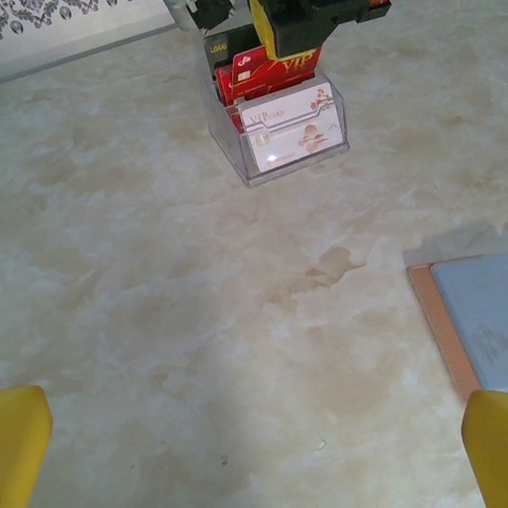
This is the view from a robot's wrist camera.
Operator: Which way and how far, horizontally and vertically, to line the fingers up with the red credit card @ (257, 76)? (in inches) Reply in plain English.
Robot: Approximately 0.1 in right and 2.2 in up.
Operator: what's the forward distance to the red credit card @ (257, 76) from the fingertips along the gripper's pointing direction
(in inches) Reply in plain English.
Robot: I'd say 12.5 in.
